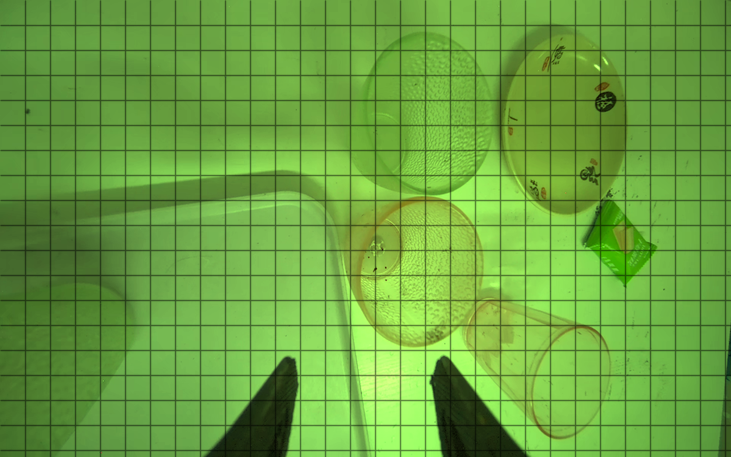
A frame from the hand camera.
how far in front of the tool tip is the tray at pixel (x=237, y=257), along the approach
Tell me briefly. Approx. 8.6 cm.
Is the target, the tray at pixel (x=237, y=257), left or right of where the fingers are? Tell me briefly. left
